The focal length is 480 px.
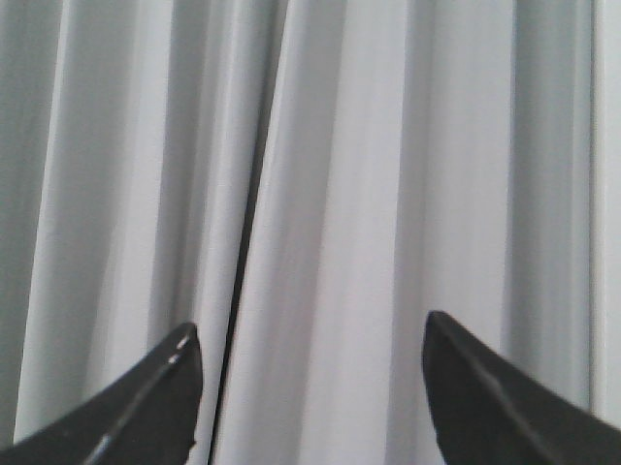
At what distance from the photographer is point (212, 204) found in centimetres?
64.1

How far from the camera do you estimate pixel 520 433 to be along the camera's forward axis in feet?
0.22

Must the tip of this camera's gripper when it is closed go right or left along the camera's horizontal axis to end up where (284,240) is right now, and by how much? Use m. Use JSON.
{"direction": "left", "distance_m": 0.034}

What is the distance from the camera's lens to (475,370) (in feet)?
0.28

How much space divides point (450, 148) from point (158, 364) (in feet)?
2.20

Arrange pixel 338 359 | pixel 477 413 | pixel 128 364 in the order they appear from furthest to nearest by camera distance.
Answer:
pixel 338 359 → pixel 128 364 → pixel 477 413

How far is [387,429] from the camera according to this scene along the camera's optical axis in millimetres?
648

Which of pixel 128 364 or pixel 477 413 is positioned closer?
pixel 477 413

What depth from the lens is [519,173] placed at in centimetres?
68.9

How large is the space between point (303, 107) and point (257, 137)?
0.08 m

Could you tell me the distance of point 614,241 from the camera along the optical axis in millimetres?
651

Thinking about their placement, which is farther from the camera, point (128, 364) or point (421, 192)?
point (421, 192)

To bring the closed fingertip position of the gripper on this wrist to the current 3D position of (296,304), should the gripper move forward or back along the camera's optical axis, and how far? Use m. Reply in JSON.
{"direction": "forward", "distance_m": 0.542}

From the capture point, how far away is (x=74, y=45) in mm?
621

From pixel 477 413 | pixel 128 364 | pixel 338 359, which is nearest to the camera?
pixel 477 413

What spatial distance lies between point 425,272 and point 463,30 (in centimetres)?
35.6

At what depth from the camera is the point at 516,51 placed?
2.253 ft

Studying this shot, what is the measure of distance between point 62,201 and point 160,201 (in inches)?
4.92

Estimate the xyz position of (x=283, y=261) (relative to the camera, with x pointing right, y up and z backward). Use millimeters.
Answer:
(-32, -54, -647)

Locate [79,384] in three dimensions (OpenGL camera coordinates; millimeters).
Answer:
(-307, -219, -649)

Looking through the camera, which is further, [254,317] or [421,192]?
[421,192]

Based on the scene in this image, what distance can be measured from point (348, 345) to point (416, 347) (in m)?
0.11

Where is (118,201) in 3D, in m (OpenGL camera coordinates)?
(-0.261, 0.028, -0.666)

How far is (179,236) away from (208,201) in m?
0.06

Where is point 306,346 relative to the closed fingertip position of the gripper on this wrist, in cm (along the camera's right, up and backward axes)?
(-0.5, -14.4, -55.5)

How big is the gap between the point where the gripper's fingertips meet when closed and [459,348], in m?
0.04

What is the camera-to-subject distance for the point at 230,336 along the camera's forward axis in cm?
65.0
